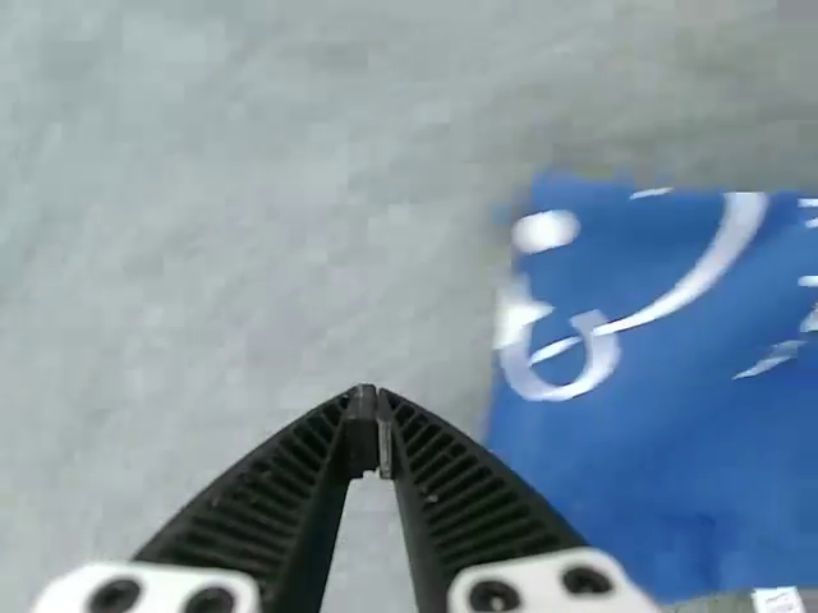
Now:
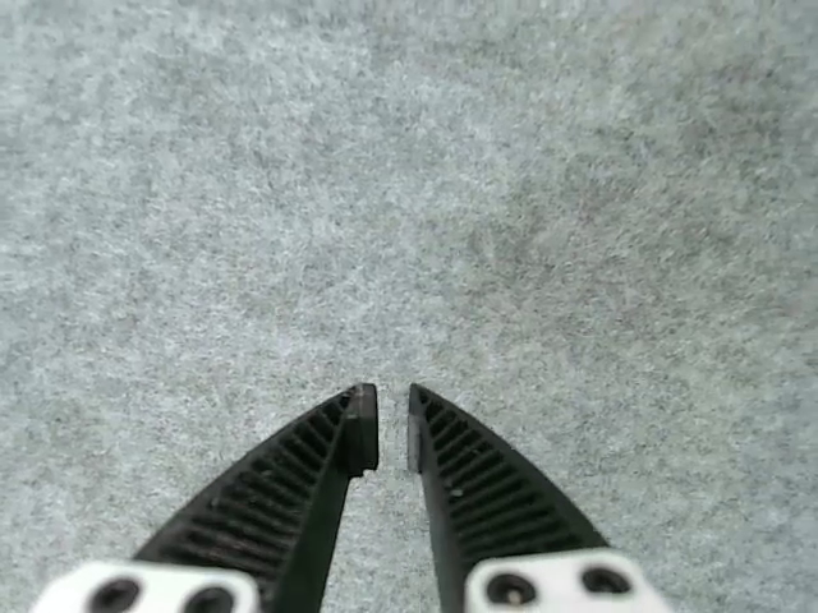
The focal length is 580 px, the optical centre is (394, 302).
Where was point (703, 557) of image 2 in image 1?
hidden
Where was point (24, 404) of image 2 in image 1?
out of view
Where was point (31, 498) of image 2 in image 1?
out of view
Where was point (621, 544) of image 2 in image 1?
hidden
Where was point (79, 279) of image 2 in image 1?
out of view
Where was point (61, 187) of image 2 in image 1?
out of view
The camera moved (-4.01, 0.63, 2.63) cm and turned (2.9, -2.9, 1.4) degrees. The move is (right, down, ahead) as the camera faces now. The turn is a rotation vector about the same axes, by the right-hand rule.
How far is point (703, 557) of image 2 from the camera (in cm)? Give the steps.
Same point in image 1: hidden, so can't triangulate
Depth by eye ≈ 18.0 cm
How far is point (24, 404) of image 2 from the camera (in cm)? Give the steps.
Same point in image 1: out of view, so can't triangulate
Depth by eye ≈ 17.9 cm
